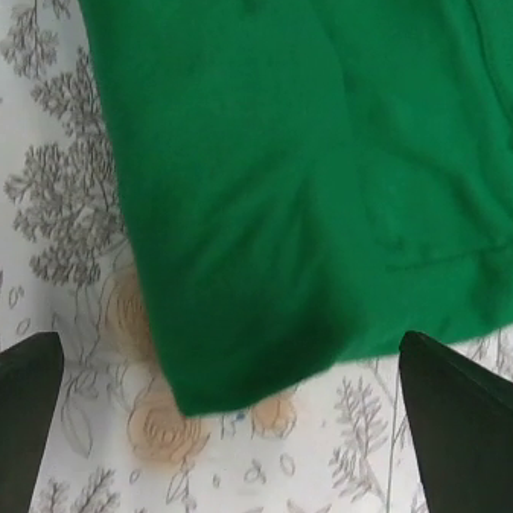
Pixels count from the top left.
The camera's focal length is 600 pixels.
which side of the image does the fabric at column 303, row 480 need to move toward to line up with the gripper?

Left

is the green cloth at column 297, row 61 down or up from the fabric at column 303, row 480 in the frame

Up

Left or right: which lateral move takes the gripper toward the green cloth at column 297, row 61?

Right

